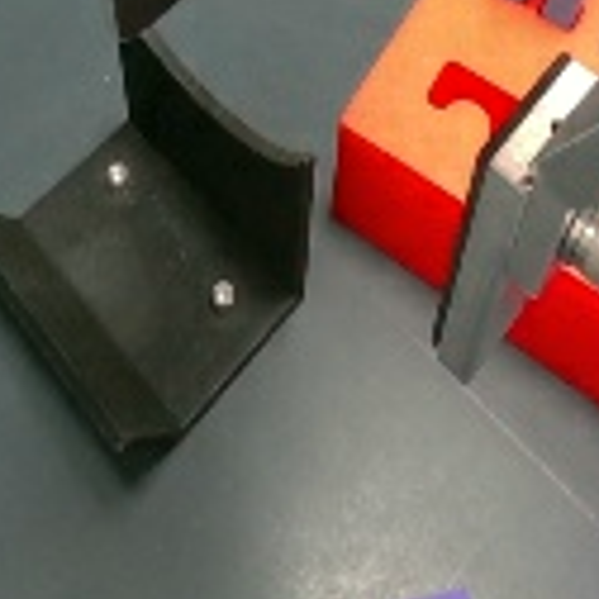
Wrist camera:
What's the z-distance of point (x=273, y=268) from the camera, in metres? Close to 0.342 metres.
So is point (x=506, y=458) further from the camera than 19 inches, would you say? no
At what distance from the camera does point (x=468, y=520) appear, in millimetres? Point (x=468, y=520) sits about 308 millimetres away.
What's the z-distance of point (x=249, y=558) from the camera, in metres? Its depth is about 0.296 metres.
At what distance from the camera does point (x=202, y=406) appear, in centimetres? 31.6 centimetres.
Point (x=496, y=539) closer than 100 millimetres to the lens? no
